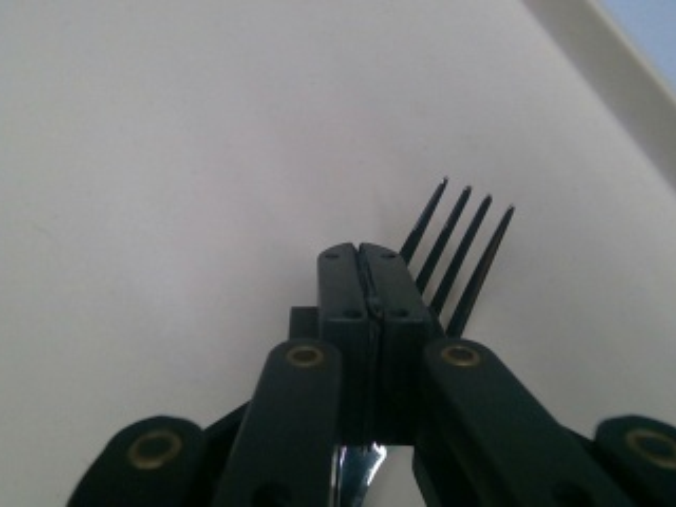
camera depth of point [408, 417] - 79 mm.
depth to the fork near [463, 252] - 128 mm.
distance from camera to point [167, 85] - 140 mm.
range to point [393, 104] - 140 mm.
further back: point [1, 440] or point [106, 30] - Point [106, 30].
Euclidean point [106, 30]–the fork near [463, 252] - 132 mm.
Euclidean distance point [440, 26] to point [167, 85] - 88 mm.
